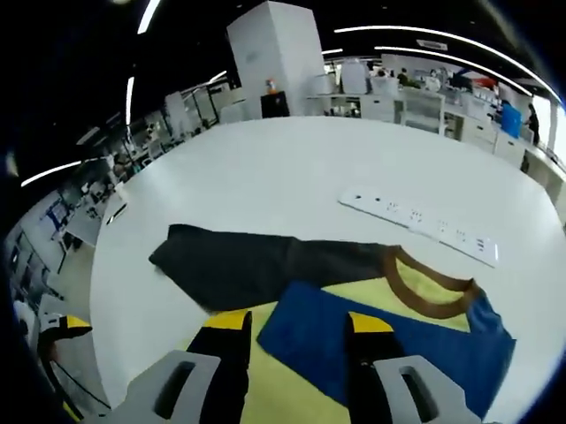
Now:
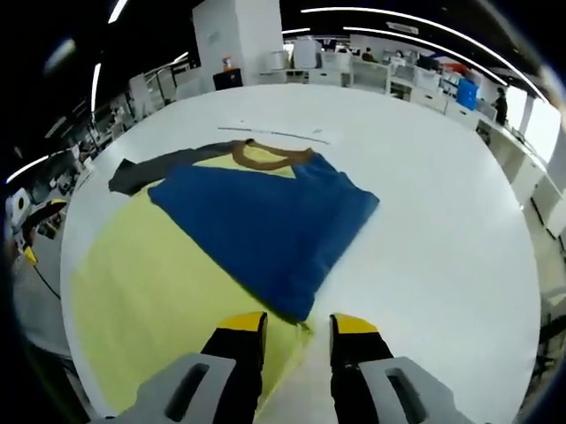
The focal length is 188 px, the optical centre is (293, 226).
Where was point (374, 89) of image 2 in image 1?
[429, 122]
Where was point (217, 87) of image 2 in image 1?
[263, 113]
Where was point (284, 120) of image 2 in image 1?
[432, 209]
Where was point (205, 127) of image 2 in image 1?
[310, 194]
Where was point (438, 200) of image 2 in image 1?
out of view
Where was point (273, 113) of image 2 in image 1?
[405, 186]
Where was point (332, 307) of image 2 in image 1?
out of view
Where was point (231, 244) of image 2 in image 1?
out of view
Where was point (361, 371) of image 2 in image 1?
on the gripper
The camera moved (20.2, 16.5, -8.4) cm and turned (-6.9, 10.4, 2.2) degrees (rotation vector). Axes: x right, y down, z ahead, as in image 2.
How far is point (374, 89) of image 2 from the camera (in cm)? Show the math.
Match in image 1: (429, 122)
Lens distortion: too large to triangulate
Depth ≈ 140.6 cm
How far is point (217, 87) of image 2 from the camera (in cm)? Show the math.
Match in image 1: (263, 113)
Lens distortion: too large to triangulate
Depth ≈ 184.3 cm
